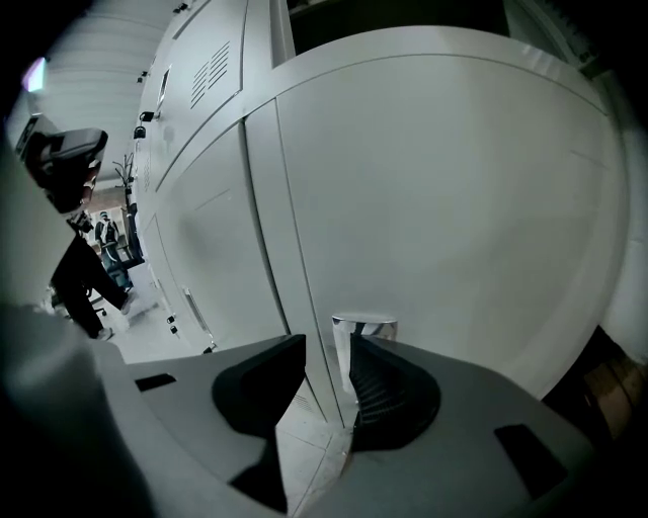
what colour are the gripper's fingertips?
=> black
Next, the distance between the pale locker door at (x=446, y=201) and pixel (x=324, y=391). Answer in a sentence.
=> Between the pale locker door at (x=446, y=201) and pixel (x=324, y=391), the distance is 20.3 centimeters.
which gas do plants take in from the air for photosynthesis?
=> carbon dioxide
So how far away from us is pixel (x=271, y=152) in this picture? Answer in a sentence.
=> In this image, the depth of pixel (x=271, y=152) is roughly 8.2 centimeters.
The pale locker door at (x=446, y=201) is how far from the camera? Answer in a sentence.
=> From where the picture was taken, the pale locker door at (x=446, y=201) is about 5.9 centimeters away.
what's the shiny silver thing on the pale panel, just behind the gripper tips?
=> it looks like a metal handle.
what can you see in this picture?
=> a row of pale cabinets or lockers, a gripper with black fingertips, a tiled floor, and a person in dark trousers off to the left.
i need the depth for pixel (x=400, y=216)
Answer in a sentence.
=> The camera sees pixel (x=400, y=216) at a depth of 6.9 centimeters.
